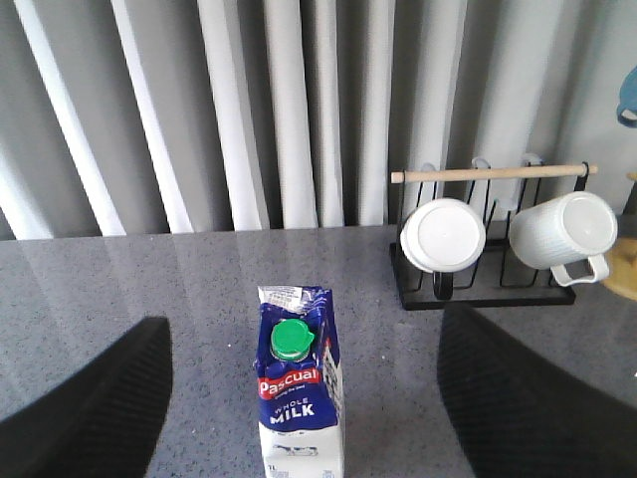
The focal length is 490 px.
Given the spot at pixel (x=442, y=21) and the spot at pixel (x=219, y=171), return the one closer to the camera.
(A) the spot at pixel (x=442, y=21)
(B) the spot at pixel (x=219, y=171)
(A) the spot at pixel (x=442, y=21)
What distance separates the spot at pixel (x=1, y=293) from the camera?
(A) 40.1 cm
(B) 71.0 cm
(B) 71.0 cm
I want to know how far the spot at pixel (x=345, y=69) is from the camera.
(A) 38.4 cm
(B) 68.2 cm
(C) 121.2 cm
(B) 68.2 cm
How far is the spot at pixel (x=346, y=53) from me, looking through this camera?
(A) 124.6 cm
(B) 67.0 cm
(B) 67.0 cm
Which of the spot at pixel (x=341, y=25) or the spot at pixel (x=320, y=412) is the shorter distance from the camera?
(A) the spot at pixel (x=320, y=412)
(B) the spot at pixel (x=341, y=25)
(A) the spot at pixel (x=320, y=412)
I'm wondering how far the spot at pixel (x=320, y=412) is from the spot at pixel (x=219, y=171).
(A) 73.3 cm
(B) 48.4 cm
(C) 21.1 cm
(D) 32.0 cm
(B) 48.4 cm
I need the actual distance from the spot at pixel (x=346, y=53) to the spot at pixel (x=345, y=69), not the on-screen one.
(A) 1.1 cm
(B) 2.2 cm
(B) 2.2 cm
